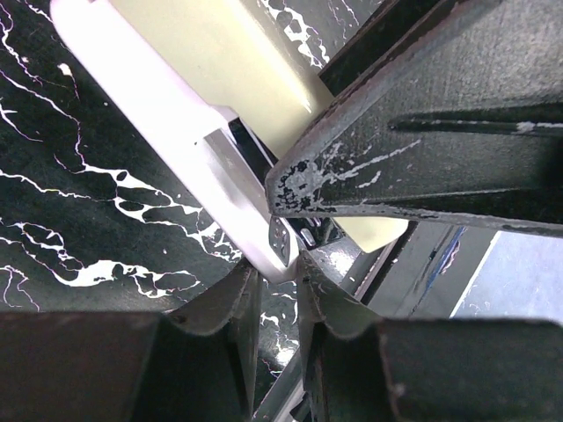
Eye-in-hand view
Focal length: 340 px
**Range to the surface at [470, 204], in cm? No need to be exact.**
It's about 8 cm away.

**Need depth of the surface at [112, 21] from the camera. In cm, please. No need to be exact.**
Looks like 7 cm.

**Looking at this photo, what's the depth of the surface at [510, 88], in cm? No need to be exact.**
7 cm, roughly.

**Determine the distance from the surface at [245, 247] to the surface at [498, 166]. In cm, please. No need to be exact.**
Around 7 cm, point to point.

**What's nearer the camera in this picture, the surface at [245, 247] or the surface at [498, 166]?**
The surface at [498, 166] is nearer.

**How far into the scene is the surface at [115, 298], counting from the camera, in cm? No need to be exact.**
Roughly 22 cm.

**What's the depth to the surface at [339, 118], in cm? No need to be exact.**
Estimated at 8 cm.

